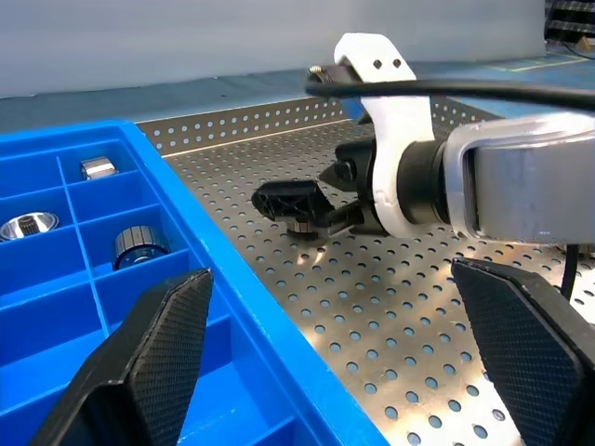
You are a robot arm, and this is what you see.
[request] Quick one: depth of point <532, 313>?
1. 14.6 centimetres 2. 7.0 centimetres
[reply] 2
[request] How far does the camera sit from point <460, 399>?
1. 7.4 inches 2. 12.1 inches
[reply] 1
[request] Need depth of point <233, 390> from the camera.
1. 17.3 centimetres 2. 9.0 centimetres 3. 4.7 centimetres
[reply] 1
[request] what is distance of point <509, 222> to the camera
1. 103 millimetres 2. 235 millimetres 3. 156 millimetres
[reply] 3
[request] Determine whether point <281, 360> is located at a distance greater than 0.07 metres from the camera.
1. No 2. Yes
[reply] 2
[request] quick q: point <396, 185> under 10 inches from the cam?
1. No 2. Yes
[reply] 2
